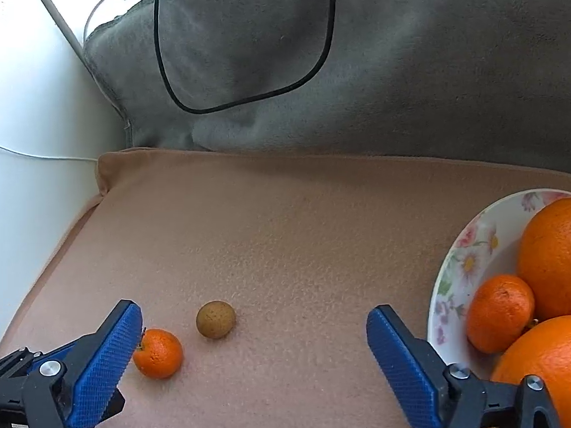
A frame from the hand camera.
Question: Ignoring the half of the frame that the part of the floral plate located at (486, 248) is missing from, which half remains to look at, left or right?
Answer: Right

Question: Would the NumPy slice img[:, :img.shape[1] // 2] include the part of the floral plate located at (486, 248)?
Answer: No

